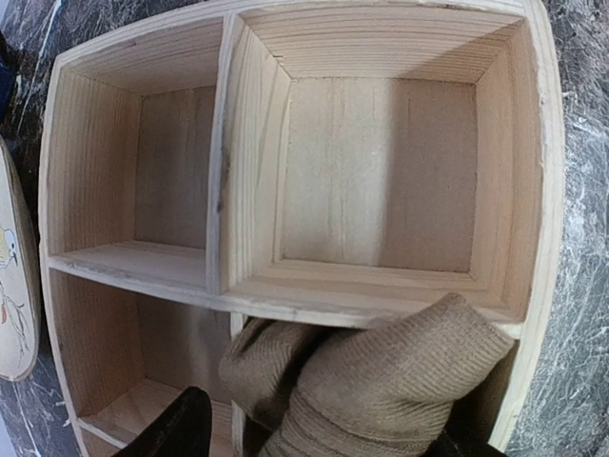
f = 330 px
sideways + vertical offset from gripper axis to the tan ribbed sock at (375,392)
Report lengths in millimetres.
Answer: 14 to the right and 33 up
